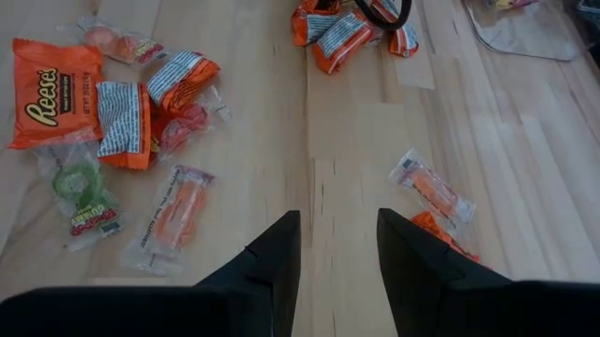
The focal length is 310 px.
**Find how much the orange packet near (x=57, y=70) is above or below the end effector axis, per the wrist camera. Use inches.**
Looks like 1.8 inches up.

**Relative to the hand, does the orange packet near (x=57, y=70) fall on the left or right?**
Left for the orange packet near (x=57, y=70).

